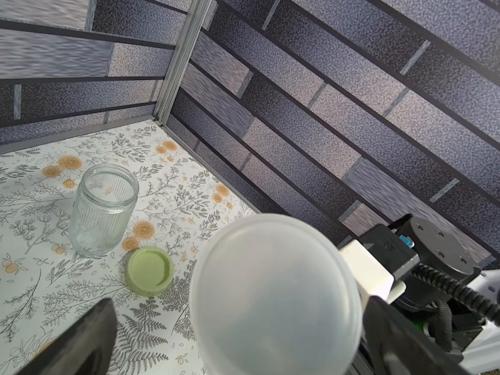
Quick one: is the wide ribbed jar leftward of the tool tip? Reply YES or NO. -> YES.
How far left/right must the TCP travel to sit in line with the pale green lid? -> 15.1 centimeters left.
